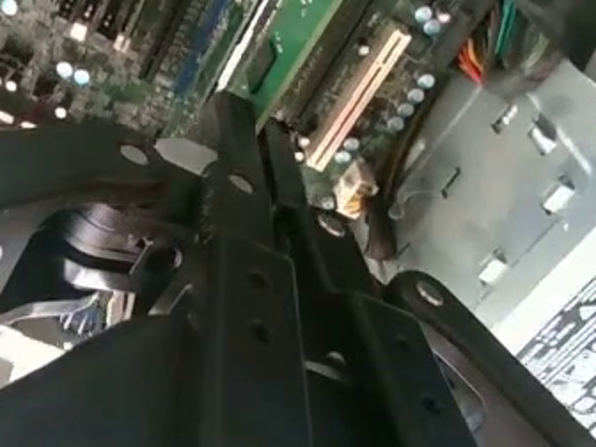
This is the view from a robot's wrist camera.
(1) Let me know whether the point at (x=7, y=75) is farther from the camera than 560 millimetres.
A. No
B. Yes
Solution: A.
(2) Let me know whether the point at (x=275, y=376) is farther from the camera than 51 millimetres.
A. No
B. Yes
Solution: B.
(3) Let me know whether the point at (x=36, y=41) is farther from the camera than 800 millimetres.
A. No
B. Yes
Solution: A.
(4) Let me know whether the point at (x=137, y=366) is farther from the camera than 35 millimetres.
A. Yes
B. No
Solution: A.
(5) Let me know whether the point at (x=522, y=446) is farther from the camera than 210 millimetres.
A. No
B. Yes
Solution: A.
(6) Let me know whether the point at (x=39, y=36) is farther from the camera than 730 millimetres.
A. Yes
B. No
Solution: B.
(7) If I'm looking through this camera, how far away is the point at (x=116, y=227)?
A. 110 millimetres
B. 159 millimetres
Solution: A.
